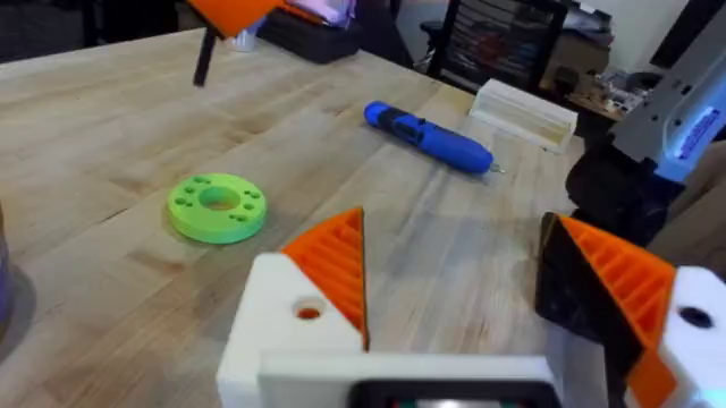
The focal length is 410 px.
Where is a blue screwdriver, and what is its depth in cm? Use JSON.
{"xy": [439, 142], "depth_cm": 60.1}
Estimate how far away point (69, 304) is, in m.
0.30
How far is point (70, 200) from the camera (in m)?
0.38
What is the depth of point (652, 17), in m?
1.85
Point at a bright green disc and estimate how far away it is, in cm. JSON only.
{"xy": [218, 204], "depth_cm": 41.7}
